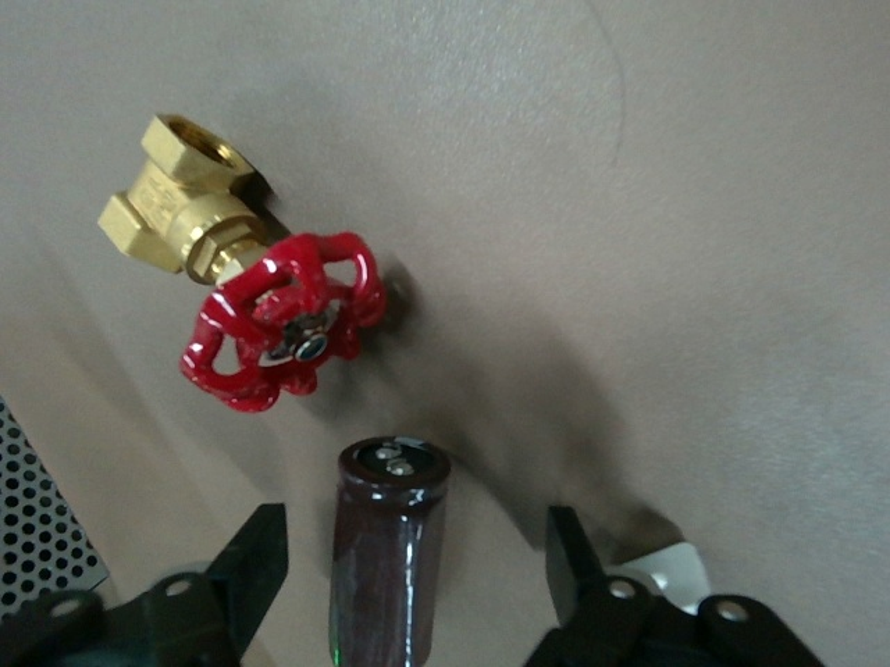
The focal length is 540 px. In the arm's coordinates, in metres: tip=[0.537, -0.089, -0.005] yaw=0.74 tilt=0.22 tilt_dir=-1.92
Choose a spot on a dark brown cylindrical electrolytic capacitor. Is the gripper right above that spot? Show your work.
Dark brown cylindrical electrolytic capacitor: pixel (394, 478)
Spot straight below the gripper: (415, 543)
Offset right in the image ~ 0.001 m
Offset up in the image ~ 0.033 m
Image right, in the arm's axes = (cos(yaw), sin(yaw)) = (cos(0.74), sin(0.74)) = (0.738, 0.674)
Image up, in the arm's axes = (-sin(yaw), cos(yaw)) = (-0.674, 0.738)
Move = offset right * image right + offset up * image up = 0.001 * (0.738, 0.674) + 0.033 * (-0.674, 0.738) = (-0.022, 0.025) m
Target = tip + move = (0.537, -0.089) + (-0.022, 0.025) = (0.515, -0.064) m
Distance to move = sqrt((-0.022)**2 + 0.025**2) = 0.033 m
Lined up (within 0.02 m)? 0.033 >= 0.02, so no
